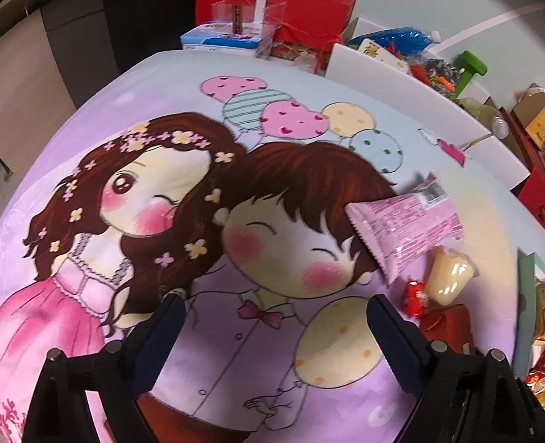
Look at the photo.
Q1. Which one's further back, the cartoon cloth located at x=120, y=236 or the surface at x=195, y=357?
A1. The cartoon cloth located at x=120, y=236.

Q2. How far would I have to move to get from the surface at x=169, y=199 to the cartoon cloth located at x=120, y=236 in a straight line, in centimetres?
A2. 4.5 centimetres.

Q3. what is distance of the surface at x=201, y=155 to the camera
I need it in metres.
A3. 0.179 metres.

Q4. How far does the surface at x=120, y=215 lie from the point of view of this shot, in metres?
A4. 0.149 metres.

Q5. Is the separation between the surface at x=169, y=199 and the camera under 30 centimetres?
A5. Yes.

